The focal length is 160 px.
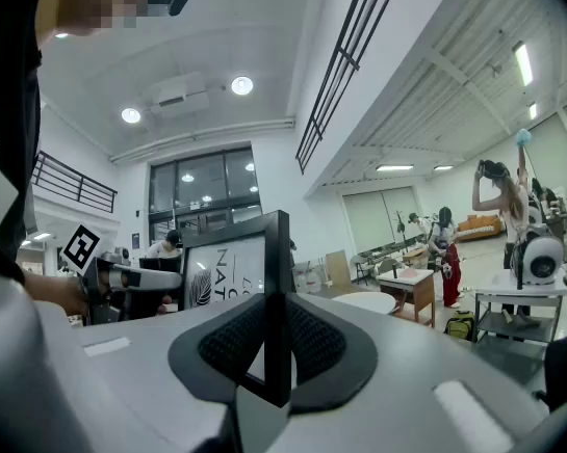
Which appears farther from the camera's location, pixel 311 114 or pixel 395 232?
pixel 395 232

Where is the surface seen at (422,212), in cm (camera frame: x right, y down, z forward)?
(471.6, -39.5, 437.4)

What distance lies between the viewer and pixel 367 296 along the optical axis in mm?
1080

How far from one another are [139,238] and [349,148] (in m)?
5.445

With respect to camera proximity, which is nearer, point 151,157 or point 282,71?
point 282,71

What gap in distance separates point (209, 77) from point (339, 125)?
3.678 metres

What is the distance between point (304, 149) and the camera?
381.0 centimetres

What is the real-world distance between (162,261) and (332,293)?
9.829 feet

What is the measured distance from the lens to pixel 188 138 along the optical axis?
3.773m

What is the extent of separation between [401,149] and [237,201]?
4270mm

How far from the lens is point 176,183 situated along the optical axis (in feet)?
13.681

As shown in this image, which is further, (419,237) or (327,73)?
(419,237)

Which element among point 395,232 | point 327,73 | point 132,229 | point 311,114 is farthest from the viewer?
point 395,232

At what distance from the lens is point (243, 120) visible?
4.077m

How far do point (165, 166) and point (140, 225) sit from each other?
209.8 cm

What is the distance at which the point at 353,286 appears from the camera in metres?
3.726

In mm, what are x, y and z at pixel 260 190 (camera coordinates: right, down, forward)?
(-622, -975, 4191)

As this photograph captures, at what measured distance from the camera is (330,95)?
2107 millimetres

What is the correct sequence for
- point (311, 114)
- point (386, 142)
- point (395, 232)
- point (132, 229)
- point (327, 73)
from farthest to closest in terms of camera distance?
point (395, 232)
point (132, 229)
point (311, 114)
point (386, 142)
point (327, 73)

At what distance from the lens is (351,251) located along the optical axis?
4307mm

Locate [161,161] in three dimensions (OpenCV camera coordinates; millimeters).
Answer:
(-3921, -2051, 4034)

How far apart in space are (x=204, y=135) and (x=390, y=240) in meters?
6.702

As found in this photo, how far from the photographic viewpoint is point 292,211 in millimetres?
4230
